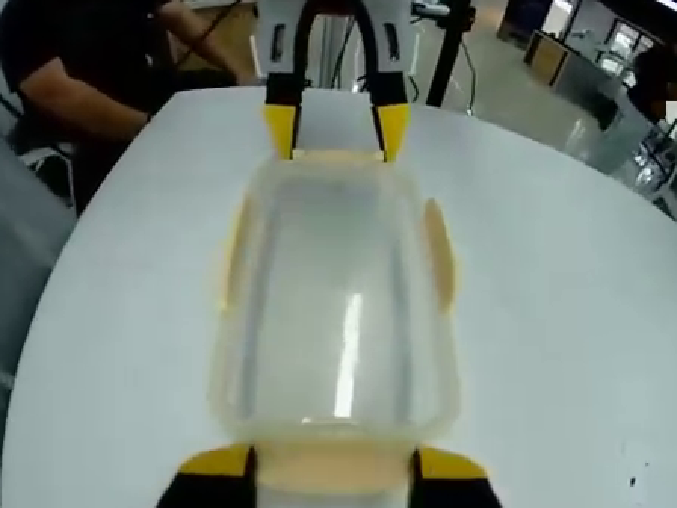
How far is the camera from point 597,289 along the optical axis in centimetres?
26.8

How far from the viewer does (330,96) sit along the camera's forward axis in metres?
0.418

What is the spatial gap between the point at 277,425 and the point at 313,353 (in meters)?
0.054

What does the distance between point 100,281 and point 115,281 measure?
17mm

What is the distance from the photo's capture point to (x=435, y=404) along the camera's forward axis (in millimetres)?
185

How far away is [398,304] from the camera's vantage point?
226 millimetres

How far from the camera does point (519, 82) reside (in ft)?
9.198

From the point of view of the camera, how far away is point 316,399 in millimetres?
182

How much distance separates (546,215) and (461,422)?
27.1 cm

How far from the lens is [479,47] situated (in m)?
3.330

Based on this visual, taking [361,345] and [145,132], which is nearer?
[361,345]

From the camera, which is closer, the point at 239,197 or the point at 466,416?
the point at 466,416

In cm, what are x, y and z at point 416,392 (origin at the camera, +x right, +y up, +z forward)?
(5.2, -8.9, 18.9)

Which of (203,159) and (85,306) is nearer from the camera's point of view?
(85,306)

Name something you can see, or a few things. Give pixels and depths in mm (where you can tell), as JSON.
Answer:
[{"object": "container", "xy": [330, 269], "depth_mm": 239}, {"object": "black shirt", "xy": [92, 50]}]

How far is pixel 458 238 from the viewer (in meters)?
0.277

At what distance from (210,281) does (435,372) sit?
0.579 feet

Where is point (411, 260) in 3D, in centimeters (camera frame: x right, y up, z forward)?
(5.9, -0.5, 25.1)
